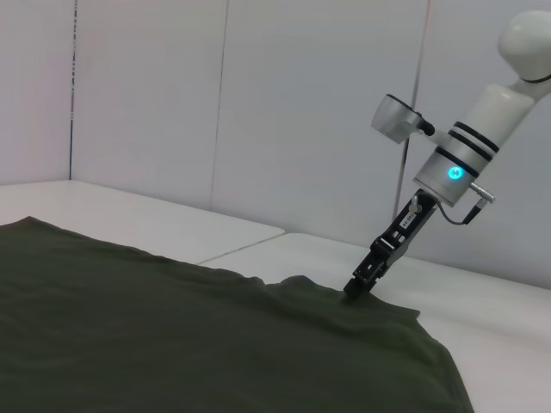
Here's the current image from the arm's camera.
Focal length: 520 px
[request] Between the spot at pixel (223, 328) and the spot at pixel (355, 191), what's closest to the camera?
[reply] The spot at pixel (223, 328), by the look of it.
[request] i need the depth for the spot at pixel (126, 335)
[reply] The camera is 493 mm from the spot at pixel (126, 335).
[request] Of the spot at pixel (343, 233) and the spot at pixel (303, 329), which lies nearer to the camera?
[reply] The spot at pixel (303, 329) is the nearer one.
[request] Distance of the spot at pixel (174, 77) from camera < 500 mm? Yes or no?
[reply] No
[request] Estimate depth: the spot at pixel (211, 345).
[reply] Close to 490 mm.
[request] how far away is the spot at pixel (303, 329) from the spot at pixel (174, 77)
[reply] Best guess: 686 mm.
